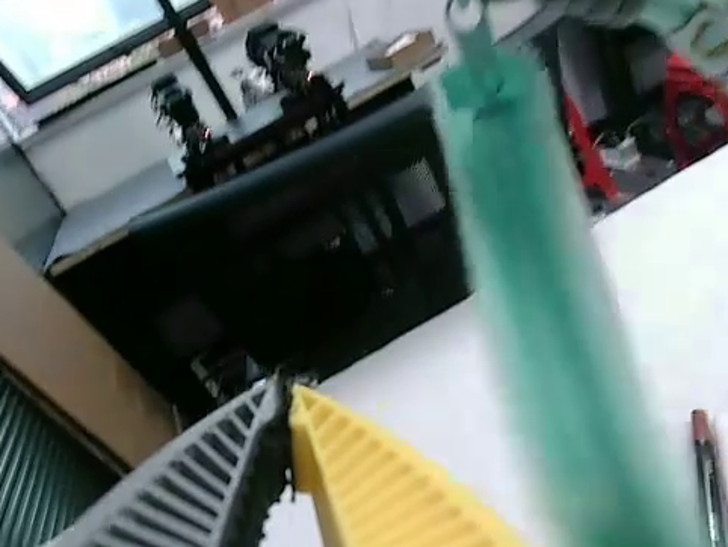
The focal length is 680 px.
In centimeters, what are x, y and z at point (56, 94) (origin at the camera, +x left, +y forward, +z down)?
(94.9, 206.3, -55.3)

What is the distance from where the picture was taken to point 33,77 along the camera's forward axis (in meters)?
2.041

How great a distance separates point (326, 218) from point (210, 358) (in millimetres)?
1251

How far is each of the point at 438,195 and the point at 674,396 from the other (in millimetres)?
340

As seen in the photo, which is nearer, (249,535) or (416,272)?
(249,535)

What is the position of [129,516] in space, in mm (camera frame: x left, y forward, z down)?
(31, 89, 32)

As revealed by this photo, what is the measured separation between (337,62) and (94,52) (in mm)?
756

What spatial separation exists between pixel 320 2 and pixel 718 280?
1.775m

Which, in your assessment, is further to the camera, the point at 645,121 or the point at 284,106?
the point at 645,121

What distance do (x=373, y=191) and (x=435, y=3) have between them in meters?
1.680

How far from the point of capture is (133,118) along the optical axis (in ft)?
6.936

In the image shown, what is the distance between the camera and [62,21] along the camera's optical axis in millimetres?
2025

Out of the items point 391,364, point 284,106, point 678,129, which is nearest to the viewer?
point 391,364

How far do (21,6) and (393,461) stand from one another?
228.5 cm

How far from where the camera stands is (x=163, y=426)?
152.9 cm

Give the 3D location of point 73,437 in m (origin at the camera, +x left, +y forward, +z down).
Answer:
(0.515, 1.189, 0.290)

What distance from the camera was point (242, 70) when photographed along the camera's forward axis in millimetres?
1901

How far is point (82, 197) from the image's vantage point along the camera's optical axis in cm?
212.8

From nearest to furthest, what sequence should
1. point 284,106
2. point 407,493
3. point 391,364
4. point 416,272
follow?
point 407,493 < point 391,364 < point 416,272 < point 284,106

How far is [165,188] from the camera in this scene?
176.0cm

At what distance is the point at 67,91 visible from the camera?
2065 millimetres

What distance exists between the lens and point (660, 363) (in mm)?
469

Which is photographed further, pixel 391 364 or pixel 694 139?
pixel 694 139
